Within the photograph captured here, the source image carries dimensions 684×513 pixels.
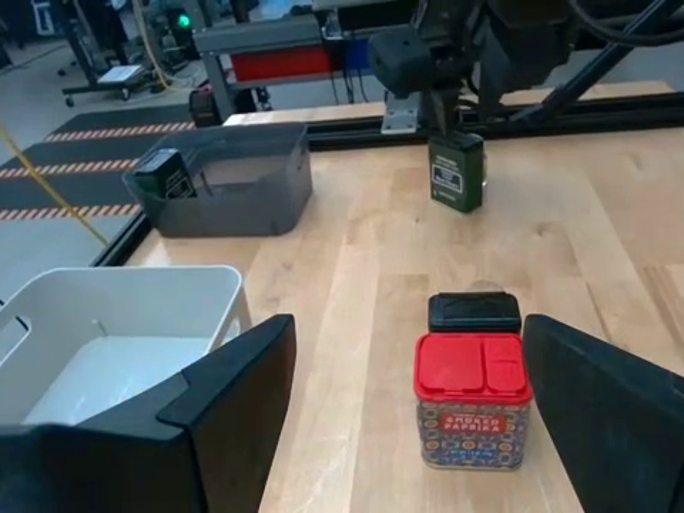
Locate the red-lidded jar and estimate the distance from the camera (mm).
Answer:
[472,399], 243 mm

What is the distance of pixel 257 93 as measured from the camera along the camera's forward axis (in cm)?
291.0

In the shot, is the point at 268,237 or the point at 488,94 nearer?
the point at 488,94

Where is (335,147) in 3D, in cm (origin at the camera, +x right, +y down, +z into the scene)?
(-0.9, -16.3, 69.4)

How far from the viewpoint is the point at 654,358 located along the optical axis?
32.8cm

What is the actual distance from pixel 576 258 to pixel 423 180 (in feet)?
0.723

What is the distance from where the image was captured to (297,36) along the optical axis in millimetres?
2173

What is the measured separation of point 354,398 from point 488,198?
29.9cm

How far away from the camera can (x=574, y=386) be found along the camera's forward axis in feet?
0.271

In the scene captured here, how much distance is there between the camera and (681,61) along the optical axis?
0.797 m

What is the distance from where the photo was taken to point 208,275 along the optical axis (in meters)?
0.373

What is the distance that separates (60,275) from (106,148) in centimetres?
334.5

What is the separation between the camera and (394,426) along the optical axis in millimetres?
322

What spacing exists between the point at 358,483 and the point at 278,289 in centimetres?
21.4

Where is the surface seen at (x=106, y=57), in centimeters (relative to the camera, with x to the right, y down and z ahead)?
(-233.6, -197.5, 469.2)

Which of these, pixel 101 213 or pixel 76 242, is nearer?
pixel 76 242

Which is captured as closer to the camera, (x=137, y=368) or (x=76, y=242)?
(x=137, y=368)

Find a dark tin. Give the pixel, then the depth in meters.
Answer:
[472, 309], 0.288 meters

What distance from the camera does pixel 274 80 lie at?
240.0 cm
